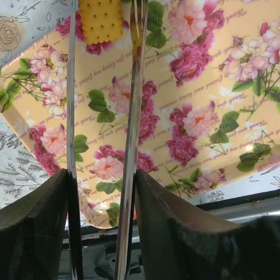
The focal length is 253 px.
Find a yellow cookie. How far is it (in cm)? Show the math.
Pixel: (101, 21)
Opposite edges: (81, 22), (122, 19)
Size in the image = √((122 - 81)² + (22 - 19)²) = 41 px
True size ≈ 3.4 cm
Depth = focal length · true size / size in the image = 253 · 3.4 / 41 = 21.0 cm
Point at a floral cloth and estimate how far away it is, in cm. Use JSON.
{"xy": [232, 117], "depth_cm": 24.1}
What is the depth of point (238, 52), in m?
0.21
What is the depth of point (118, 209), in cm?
31.0
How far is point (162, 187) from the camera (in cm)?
10.8
